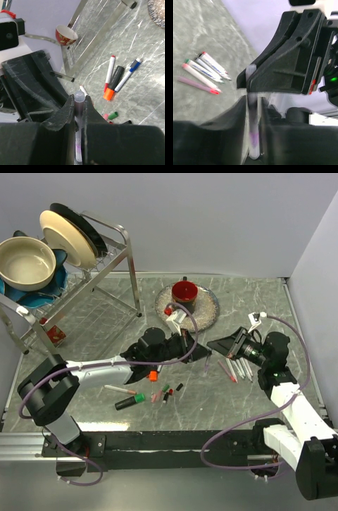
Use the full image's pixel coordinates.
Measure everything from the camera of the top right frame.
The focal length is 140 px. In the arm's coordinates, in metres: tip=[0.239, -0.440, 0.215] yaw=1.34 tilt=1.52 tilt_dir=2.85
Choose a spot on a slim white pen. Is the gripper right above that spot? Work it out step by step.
Slim white pen: at (253, 144)
Where the gripper would land: (253, 99)
Error right in the picture ≈ 0.029 m
Error up in the picture ≈ -0.040 m
Picture right, in the arm's axes = (cos(yaw), sin(yaw)) = (cos(1.34), sin(1.34)) = (0.229, 0.973)
Picture up, in the arm's axes = (-sin(yaw), cos(yaw)) = (-0.973, 0.229)
Move = error right * picture right + error up * picture up = 0.029 * (0.229, 0.973) + (-0.040) * (-0.973, 0.229) = (0.046, 0.019) m
Goal = tip + move = (0.239, -0.440) + (0.046, 0.019) = (0.285, -0.421) m
Distance to move = sqrt(0.046^2 + 0.019^2) = 0.050 m
Lined up (within 0.02 m)? 0.050 >= 0.02, so no
